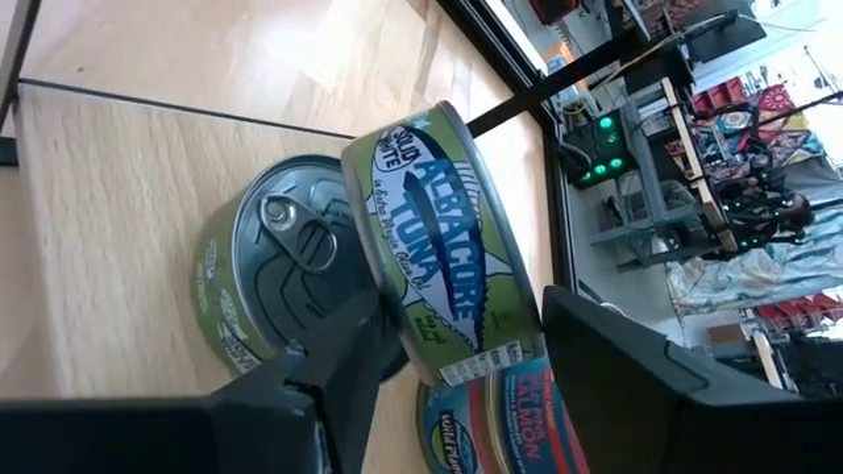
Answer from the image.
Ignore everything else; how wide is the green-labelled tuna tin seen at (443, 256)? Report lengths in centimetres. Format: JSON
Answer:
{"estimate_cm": 3.3}
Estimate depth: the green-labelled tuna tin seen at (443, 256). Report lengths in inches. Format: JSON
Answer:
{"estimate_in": 3.8}
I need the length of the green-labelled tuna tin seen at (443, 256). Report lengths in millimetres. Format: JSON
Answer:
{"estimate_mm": 65}
